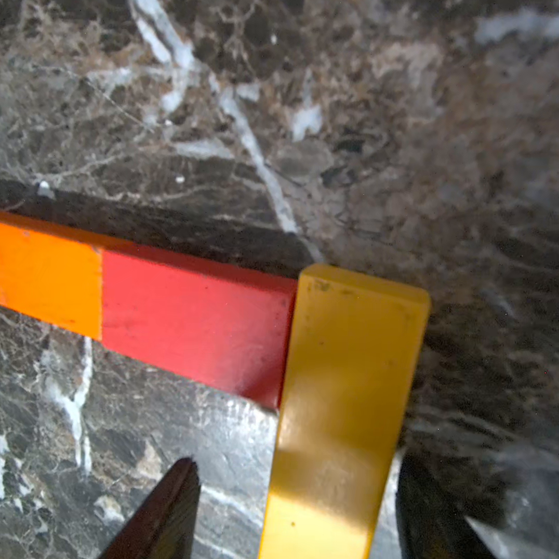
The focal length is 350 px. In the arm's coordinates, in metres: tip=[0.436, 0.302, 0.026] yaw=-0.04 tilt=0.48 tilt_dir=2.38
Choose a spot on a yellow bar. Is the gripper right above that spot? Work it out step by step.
Yellow bar: pixel (349, 363)
Going straight down, the gripper lands at: (295, 473)
Gap right in the picture ≈ 0.015 m
Gap up in the picture ≈ 0.033 m
Picture right, in the arm's axes = (cos(yaw), sin(yaw)) = (cos(-0.04), sin(-0.04)) = (0.999, -0.040)
Picture up, in the arm's axes = (-sin(yaw), cos(yaw)) = (0.040, 0.999)
Move = gap right · picture right + gap up · picture up = 0.015 · (0.999, -0.040) + 0.033 · (0.040, 0.999) = (0.016, 0.032) m
Goal = tip + move = (0.436, 0.302) + (0.016, 0.032) = (0.452, 0.334) m
Length of the move = √(0.016² + 0.032²) = 0.036 m
Lined up (within 0.02 m)? 0.036 ≥ 0.02, so no
